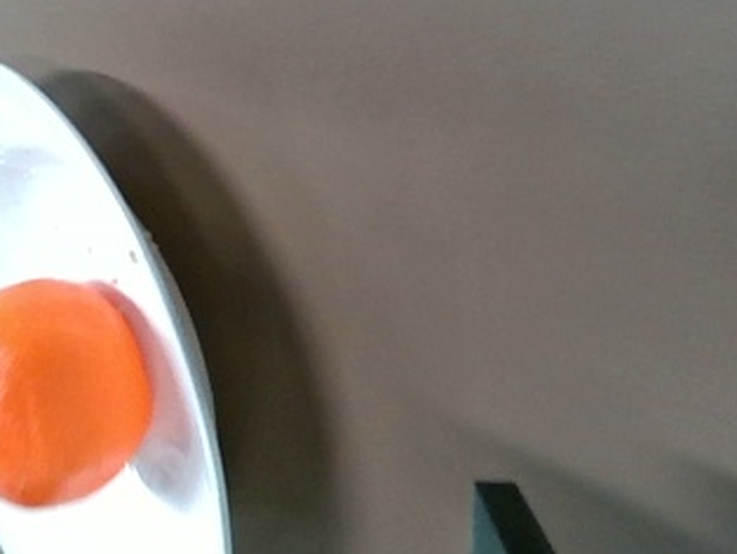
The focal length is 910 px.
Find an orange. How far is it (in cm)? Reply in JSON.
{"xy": [48, 402], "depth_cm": 26.9}
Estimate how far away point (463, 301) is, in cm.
19.4
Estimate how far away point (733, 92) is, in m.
0.141
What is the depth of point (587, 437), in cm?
17.7
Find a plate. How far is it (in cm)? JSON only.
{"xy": [12, 200], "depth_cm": 32.9}
